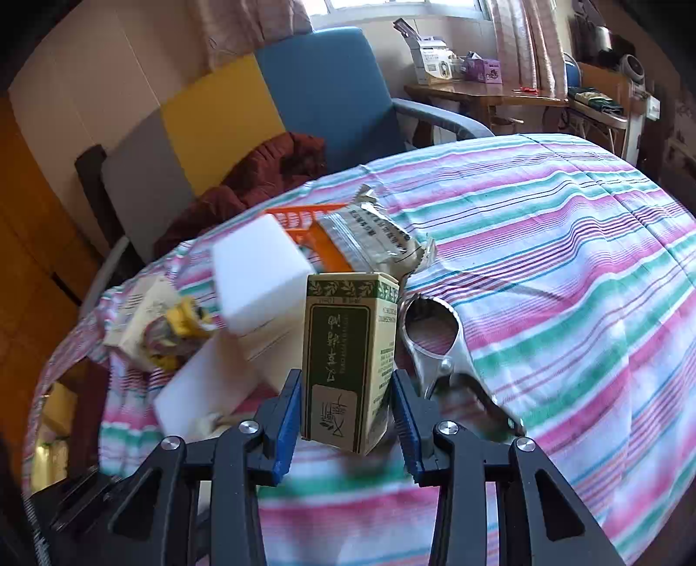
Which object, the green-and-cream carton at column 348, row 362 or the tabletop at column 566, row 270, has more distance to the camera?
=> The tabletop
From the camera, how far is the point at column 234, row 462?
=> 5.9 cm
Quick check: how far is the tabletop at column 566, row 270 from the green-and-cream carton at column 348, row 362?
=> 20.8 cm
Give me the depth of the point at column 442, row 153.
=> 35.0 cm
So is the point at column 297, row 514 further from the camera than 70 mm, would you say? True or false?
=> True
